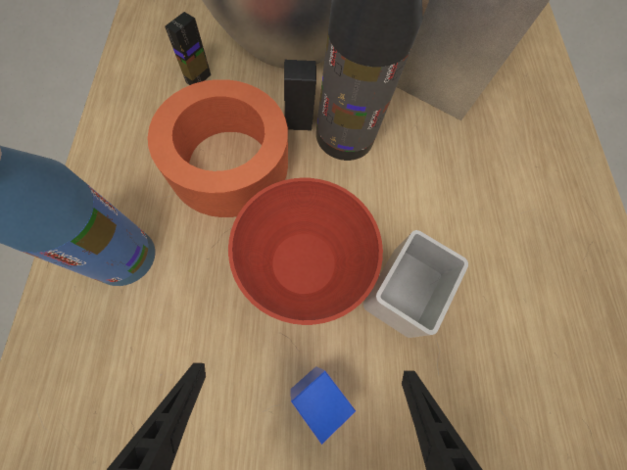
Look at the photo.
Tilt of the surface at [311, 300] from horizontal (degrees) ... 51
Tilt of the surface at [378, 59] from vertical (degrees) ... 0
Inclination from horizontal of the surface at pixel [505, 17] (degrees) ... 90
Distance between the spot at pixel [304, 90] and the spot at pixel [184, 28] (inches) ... 4.8
